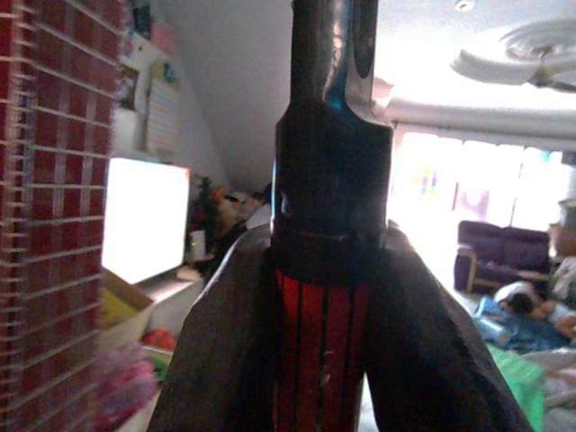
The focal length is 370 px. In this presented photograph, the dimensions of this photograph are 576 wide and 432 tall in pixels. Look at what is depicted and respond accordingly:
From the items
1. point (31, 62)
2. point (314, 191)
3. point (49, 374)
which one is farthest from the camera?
point (49, 374)

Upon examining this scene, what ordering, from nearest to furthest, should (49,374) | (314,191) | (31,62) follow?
(314,191) < (31,62) < (49,374)

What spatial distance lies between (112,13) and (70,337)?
476 mm

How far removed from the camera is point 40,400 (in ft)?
1.648

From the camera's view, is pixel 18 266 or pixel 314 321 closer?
pixel 314 321

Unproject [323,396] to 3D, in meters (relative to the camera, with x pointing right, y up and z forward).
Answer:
(0.007, -0.039, 0.078)

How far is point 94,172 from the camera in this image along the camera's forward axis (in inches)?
21.24

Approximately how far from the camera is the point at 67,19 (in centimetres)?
45.5

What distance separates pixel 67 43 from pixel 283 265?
528mm

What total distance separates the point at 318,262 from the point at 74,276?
0.568 metres

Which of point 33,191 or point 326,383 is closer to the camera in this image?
point 326,383

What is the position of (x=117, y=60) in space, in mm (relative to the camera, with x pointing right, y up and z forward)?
(-258, 229, 546)

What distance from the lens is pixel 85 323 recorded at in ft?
1.871

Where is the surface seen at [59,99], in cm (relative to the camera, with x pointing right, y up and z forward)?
(-29.0, 14.4, 46.0)

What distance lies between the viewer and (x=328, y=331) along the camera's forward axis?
71mm

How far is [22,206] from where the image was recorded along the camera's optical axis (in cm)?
43.3

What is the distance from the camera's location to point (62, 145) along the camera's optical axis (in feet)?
1.561

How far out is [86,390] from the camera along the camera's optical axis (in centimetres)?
59.9

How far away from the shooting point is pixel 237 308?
0.062 metres

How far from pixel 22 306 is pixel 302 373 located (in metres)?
0.505

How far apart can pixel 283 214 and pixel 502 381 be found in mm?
47

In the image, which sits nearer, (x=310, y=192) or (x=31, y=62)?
(x=310, y=192)

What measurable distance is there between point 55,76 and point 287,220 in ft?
1.663
